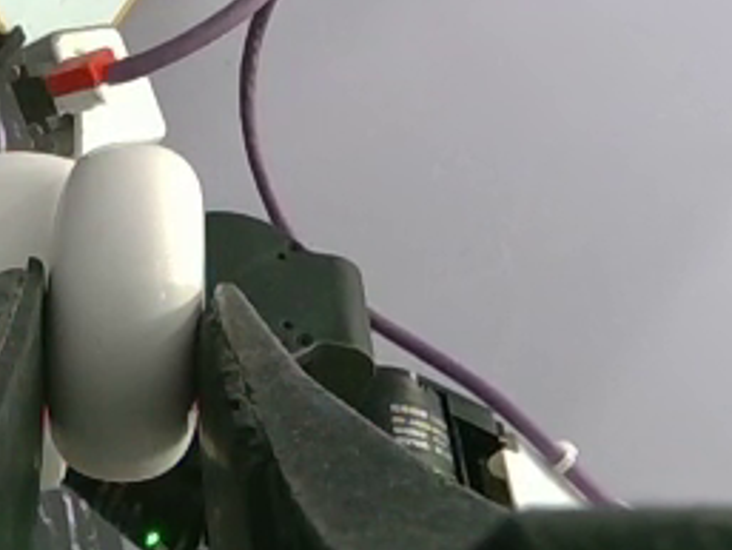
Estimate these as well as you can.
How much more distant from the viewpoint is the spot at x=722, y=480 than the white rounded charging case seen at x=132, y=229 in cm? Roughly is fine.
Roughly 78cm.

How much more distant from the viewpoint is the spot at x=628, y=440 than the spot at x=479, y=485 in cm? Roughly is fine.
Roughly 52cm.

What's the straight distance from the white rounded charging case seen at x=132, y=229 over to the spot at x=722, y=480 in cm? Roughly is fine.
approx 85cm

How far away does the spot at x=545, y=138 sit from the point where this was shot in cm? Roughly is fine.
Roughly 91cm from the viewpoint.

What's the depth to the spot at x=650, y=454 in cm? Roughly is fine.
The spot at x=650, y=454 sits about 92cm away.

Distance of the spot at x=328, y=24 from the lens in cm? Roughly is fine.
Somewhere near 91cm.

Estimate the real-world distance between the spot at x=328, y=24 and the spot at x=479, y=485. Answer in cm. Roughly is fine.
Looks like 58cm.

